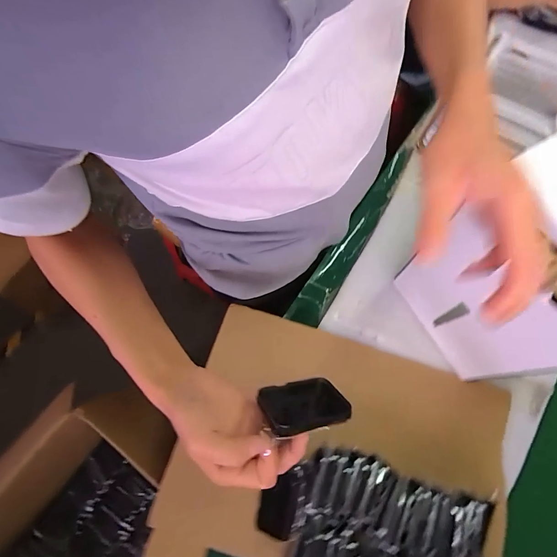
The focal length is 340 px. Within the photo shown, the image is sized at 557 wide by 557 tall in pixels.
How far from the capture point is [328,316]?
2.049ft

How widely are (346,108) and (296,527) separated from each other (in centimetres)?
50.9

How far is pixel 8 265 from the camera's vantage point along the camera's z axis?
42.79 inches

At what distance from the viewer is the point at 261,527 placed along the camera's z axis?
483 millimetres

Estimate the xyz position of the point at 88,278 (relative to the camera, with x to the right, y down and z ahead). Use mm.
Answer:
(-194, 0, 347)

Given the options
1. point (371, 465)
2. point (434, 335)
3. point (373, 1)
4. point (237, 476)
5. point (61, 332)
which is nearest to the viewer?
point (373, 1)

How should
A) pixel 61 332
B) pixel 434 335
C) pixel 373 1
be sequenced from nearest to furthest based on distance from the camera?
1. pixel 373 1
2. pixel 434 335
3. pixel 61 332

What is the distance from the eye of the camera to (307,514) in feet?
1.51

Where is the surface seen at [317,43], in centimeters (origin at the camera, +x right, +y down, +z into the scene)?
(2.3, -14.0, 20.2)

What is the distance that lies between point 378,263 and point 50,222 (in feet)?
1.78

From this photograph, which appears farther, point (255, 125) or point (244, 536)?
point (244, 536)

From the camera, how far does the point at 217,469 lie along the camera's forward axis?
29.9 cm

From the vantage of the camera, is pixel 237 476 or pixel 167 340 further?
pixel 167 340

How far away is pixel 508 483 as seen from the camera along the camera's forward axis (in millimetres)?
523

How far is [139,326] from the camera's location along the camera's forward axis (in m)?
0.35

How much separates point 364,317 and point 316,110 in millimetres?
457

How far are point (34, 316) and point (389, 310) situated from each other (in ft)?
4.96

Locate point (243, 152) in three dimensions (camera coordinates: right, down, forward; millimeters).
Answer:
(-23, -85, 229)

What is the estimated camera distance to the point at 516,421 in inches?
22.06

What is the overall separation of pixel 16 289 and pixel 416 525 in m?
1.60

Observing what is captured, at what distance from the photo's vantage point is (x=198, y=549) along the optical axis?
49.3 centimetres

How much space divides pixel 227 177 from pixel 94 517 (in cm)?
87.8

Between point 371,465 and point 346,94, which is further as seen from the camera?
point 371,465
